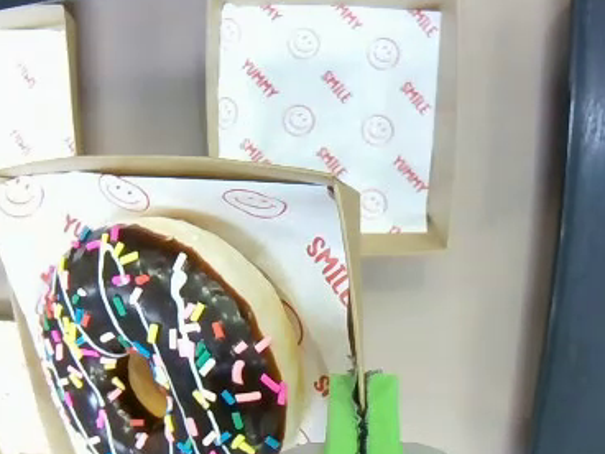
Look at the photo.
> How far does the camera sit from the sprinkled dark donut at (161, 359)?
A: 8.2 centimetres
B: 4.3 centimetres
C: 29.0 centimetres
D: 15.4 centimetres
D
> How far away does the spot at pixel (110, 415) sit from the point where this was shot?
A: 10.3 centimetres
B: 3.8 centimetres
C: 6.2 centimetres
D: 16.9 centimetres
D
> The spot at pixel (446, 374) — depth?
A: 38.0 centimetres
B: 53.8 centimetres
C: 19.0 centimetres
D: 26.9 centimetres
A
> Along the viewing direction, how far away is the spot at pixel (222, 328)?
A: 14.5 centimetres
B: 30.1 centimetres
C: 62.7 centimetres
A
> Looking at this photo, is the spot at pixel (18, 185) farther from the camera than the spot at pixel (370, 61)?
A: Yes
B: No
B
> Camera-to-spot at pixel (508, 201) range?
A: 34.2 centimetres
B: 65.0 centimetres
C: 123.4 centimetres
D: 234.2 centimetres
A
